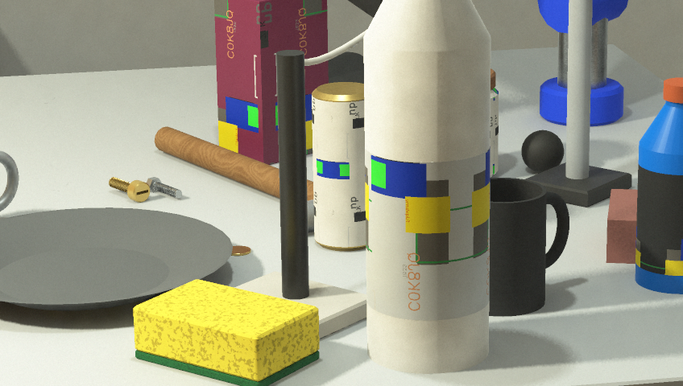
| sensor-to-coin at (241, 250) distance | 5.6 feet |
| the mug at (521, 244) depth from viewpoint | 5.1 feet |
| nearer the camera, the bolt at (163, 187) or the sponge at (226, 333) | the sponge |
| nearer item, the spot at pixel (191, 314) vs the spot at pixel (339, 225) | the spot at pixel (191, 314) |
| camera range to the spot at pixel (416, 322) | 4.7 feet |
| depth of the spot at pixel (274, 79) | 6.4 feet |
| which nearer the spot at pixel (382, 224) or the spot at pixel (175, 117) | the spot at pixel (382, 224) |
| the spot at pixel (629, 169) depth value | 6.3 feet |
